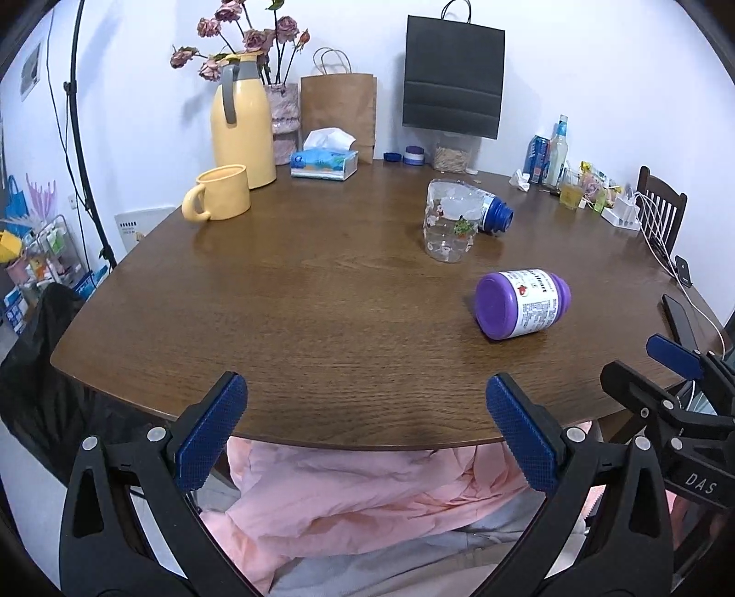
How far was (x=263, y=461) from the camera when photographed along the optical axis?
8.23 inches

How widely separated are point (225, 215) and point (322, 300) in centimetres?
28.7

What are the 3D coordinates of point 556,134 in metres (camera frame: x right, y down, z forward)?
(0.632, -0.523, 0.665)

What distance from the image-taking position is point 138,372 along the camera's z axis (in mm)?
205

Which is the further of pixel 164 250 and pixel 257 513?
pixel 164 250

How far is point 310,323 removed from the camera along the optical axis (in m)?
0.27

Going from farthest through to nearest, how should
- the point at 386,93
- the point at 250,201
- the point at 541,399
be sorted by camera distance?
the point at 386,93, the point at 250,201, the point at 541,399

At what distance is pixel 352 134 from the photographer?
27.56 inches

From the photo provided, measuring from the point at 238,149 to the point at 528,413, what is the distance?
628mm

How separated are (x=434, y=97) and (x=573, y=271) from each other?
1.736ft

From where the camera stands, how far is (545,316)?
0.764 ft

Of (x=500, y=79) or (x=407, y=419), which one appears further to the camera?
(x=500, y=79)

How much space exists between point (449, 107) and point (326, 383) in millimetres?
701

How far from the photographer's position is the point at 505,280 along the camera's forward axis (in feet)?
0.77

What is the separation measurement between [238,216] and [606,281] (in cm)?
66.7

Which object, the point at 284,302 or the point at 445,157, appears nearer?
the point at 284,302

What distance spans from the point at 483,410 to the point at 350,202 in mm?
421

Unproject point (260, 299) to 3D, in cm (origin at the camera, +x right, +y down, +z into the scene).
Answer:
(-11.5, 0.7, 29.6)

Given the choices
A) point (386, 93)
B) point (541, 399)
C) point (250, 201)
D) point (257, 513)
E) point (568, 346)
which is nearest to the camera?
point (257, 513)

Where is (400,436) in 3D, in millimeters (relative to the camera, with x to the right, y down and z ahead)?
(26, 106, 189)

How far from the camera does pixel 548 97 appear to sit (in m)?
0.60

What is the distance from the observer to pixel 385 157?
779 mm

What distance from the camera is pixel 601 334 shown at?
0.27 meters
